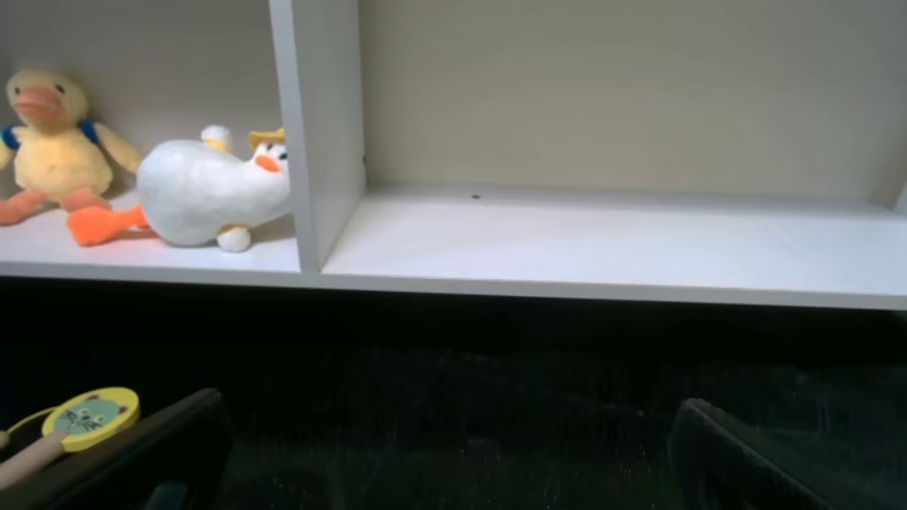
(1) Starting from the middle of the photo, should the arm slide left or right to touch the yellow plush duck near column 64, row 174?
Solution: left
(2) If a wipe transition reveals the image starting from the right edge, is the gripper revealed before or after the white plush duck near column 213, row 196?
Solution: before
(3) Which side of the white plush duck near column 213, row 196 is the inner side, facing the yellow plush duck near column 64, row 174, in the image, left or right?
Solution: left
